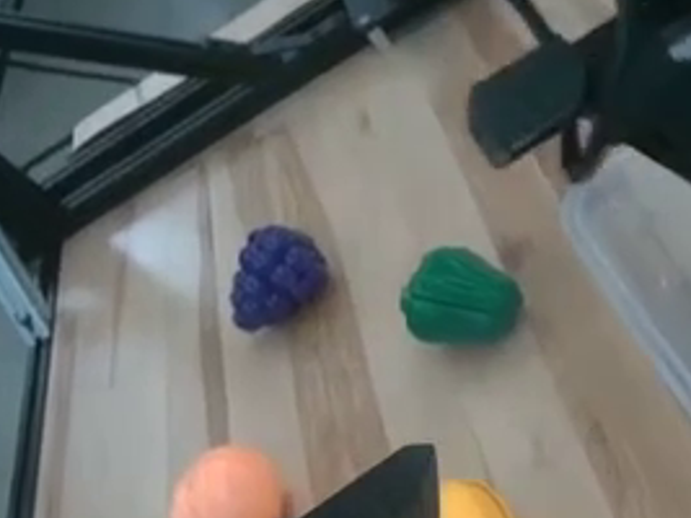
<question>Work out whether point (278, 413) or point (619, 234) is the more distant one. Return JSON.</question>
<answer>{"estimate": "point (278, 413)"}</answer>
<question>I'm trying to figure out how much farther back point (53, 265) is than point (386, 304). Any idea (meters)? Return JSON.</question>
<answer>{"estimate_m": 0.248}</answer>
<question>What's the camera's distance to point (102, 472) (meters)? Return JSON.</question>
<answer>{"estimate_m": 0.530}</answer>
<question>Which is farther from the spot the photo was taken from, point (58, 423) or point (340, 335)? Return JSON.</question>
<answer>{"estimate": "point (58, 423)"}</answer>
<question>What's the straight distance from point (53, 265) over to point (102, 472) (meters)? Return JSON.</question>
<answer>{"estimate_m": 0.243}</answer>
